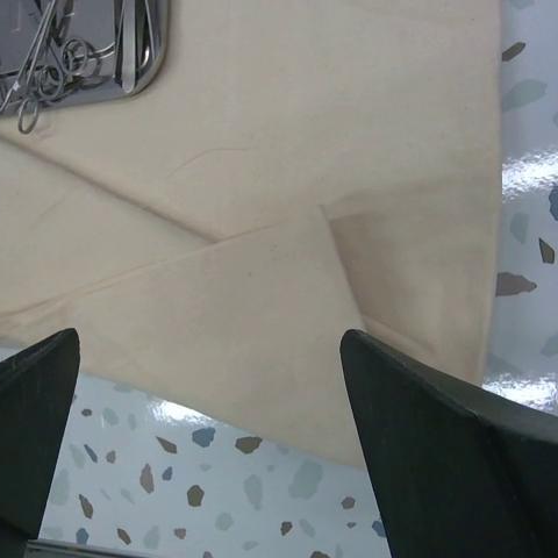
1. Find: distance between gripper tips and the cloth seen at 333,127.
approx. 16.4 centimetres
